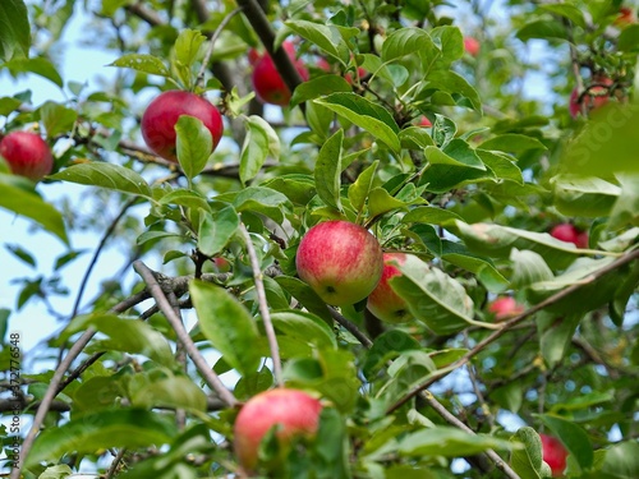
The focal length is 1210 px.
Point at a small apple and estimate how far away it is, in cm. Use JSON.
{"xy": [340, 262], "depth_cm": 104.3}
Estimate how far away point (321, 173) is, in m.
1.07
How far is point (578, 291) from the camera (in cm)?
88.7
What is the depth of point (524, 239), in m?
0.91
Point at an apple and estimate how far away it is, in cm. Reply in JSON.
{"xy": [271, 415], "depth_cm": 75.7}
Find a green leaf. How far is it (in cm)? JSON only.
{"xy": [101, 433], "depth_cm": 75.5}
